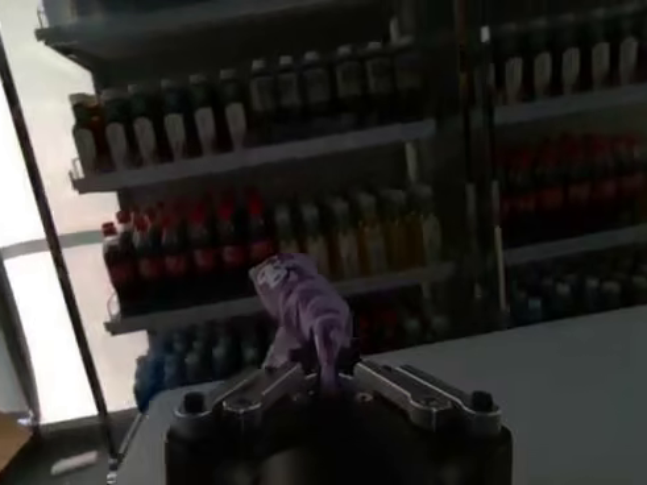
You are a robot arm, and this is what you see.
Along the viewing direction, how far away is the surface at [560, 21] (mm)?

1128

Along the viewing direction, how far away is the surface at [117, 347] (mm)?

1379

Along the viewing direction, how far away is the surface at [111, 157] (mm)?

1050

